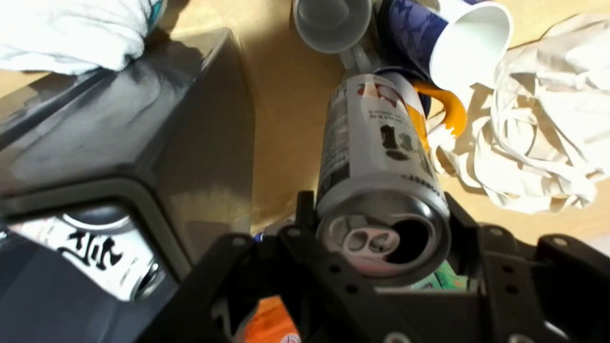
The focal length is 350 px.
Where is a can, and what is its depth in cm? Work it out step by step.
Location: (382, 208)
Opposite edges: (318, 182), (436, 178)
Span in the image = √((436 − 318)² + (182 − 178)²) = 118 px
Real span ≈ 4.8 cm
Depth = focal length × real span ÷ span in the image = 350 × 4.8 ÷ 118 = 14.2 cm
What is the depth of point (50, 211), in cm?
12.5
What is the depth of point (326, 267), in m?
0.096
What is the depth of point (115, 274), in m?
0.222
